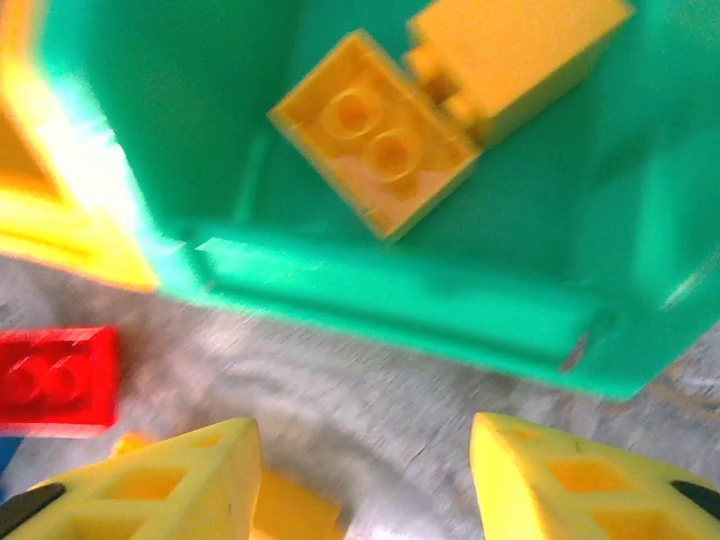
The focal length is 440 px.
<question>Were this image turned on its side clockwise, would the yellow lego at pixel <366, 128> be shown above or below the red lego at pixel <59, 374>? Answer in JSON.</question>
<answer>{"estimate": "below"}</answer>
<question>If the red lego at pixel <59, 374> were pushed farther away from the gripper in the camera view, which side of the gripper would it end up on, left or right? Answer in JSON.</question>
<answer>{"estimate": "left"}</answer>
